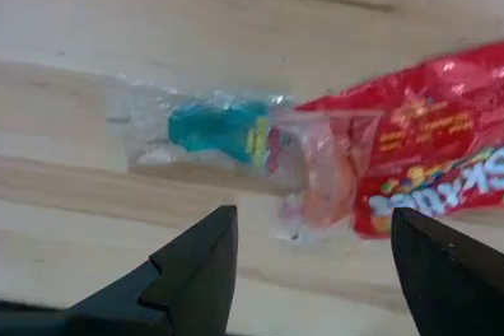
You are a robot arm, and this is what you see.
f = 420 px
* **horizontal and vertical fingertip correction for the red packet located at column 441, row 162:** right 45 millimetres and up 3 millimetres
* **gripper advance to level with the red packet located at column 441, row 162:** 43 millimetres
